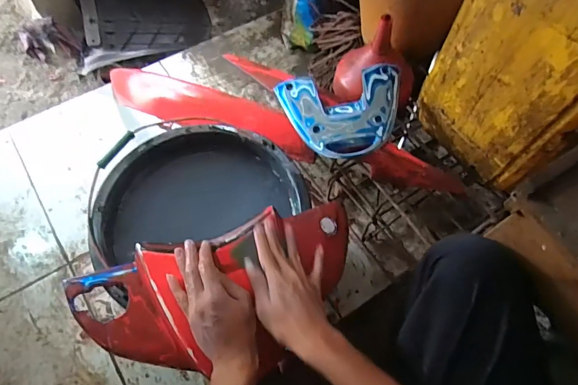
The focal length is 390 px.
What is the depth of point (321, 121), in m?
0.620
